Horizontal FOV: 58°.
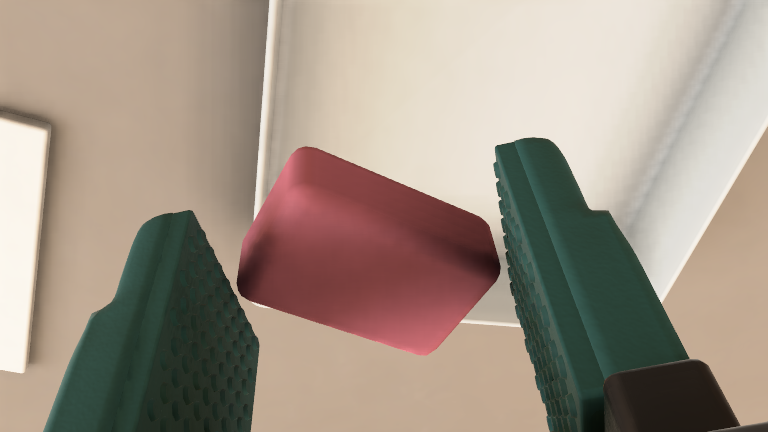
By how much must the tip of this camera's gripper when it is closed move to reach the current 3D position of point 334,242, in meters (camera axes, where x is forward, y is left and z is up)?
(-0.009, 0.005, 0.003)

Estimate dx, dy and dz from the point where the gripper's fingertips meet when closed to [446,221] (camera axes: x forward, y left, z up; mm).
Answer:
(0, -16, 6)

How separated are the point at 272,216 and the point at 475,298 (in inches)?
1.67

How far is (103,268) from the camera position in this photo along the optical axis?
0.374m

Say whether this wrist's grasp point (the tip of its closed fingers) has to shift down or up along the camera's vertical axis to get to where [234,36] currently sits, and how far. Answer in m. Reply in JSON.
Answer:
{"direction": "up", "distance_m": 0.085}

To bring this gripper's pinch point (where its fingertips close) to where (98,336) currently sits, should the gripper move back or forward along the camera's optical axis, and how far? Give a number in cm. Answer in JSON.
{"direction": "back", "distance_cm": 3.1}

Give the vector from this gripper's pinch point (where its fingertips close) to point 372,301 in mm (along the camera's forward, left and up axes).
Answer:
(1, -2, -9)

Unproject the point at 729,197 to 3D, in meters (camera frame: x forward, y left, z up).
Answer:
(0.369, -0.185, 0.010)

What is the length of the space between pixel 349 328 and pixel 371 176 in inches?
1.21

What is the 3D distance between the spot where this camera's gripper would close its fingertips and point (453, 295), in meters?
0.019

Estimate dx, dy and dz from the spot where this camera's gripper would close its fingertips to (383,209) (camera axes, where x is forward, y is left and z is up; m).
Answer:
(-0.008, -0.004, 0.008)

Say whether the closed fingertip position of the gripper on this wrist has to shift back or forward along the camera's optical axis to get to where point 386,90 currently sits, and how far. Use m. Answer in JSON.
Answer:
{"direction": "forward", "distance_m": 0.182}

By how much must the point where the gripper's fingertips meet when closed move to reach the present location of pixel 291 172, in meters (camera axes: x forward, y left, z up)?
(-0.009, 0.013, 0.015)

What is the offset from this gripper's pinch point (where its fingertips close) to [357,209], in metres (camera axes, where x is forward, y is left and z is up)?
(-0.011, 0.001, 0.008)

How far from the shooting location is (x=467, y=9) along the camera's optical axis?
0.957ft

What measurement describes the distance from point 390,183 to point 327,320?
29 mm

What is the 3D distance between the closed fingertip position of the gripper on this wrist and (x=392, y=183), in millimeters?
15

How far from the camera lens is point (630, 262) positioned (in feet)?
0.293

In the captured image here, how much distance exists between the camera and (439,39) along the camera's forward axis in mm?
300

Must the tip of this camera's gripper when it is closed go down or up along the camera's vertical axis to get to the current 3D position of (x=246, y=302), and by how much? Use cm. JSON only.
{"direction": "down", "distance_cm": 4.3}
